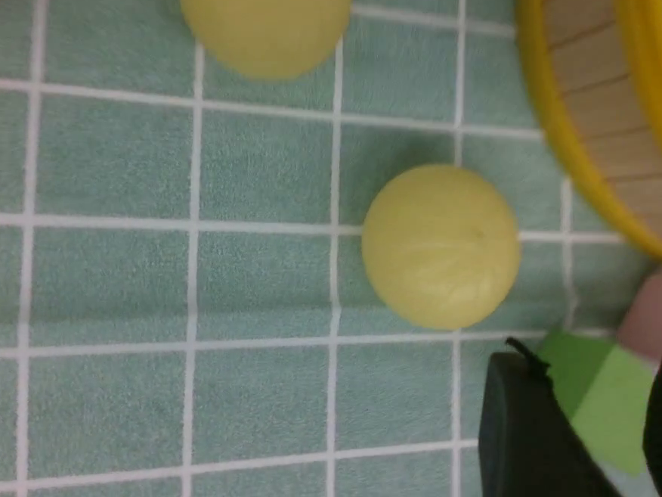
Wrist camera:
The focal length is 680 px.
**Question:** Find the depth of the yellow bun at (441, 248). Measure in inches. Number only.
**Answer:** 8.3

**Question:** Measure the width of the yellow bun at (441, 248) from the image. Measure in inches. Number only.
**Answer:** 2.0

